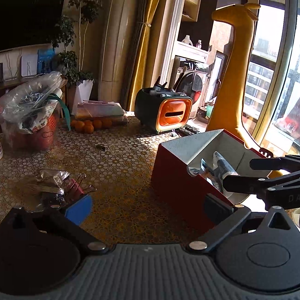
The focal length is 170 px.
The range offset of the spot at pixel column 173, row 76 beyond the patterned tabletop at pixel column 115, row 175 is 1392 millimeters.
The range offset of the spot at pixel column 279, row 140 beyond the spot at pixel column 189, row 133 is 1119 millimeters.
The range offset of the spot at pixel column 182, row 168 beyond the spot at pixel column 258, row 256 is 281 millimeters.
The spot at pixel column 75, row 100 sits 1628 millimeters from the camera.
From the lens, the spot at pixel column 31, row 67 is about 1366 millimeters away.
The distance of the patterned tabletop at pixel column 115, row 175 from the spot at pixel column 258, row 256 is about 393 millimeters.
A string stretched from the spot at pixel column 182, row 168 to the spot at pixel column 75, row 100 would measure 1638 millimeters.
